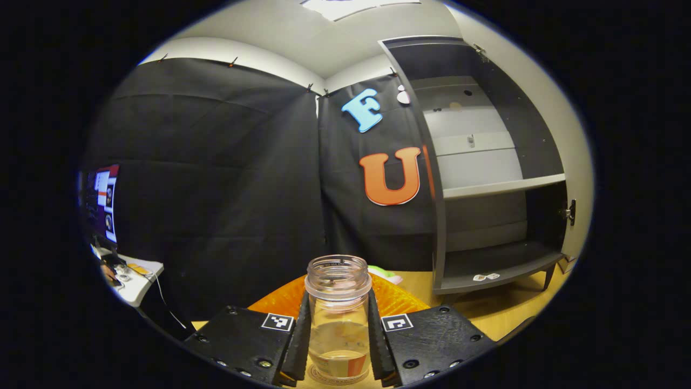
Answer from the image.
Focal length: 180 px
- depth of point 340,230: 95 centimeters
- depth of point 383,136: 90 centimeters
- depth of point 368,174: 90 centimeters
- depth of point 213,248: 60 centimeters
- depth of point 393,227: 80 centimeters
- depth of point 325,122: 109 centimeters
